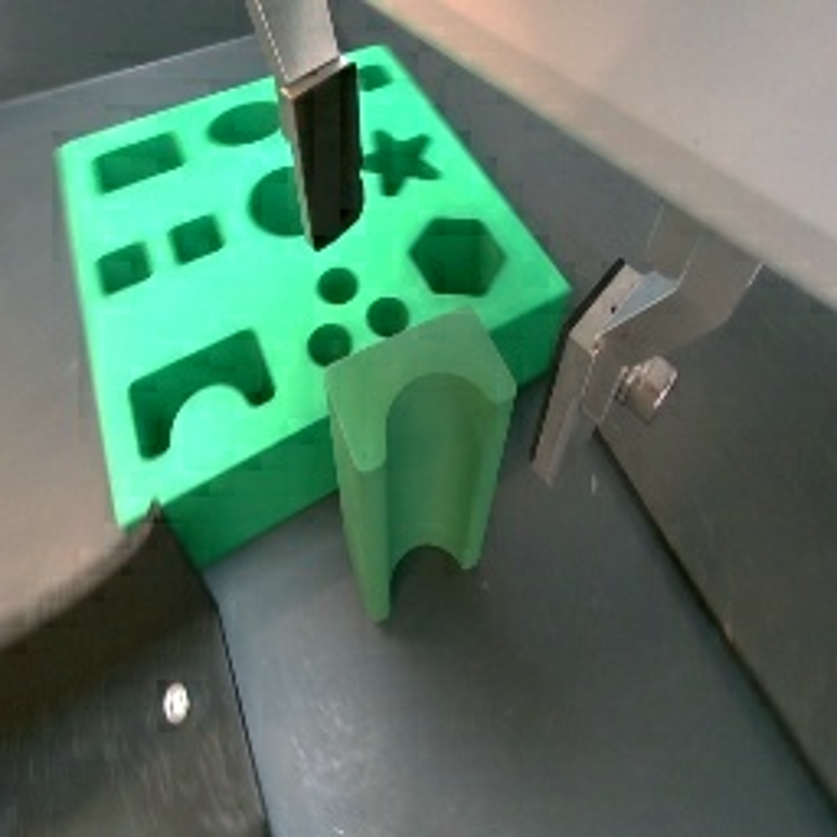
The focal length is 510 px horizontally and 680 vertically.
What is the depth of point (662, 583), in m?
0.247
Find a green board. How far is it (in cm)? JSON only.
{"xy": [214, 328], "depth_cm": 25.1}
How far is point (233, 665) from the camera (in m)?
0.227
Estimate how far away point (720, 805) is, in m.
0.205
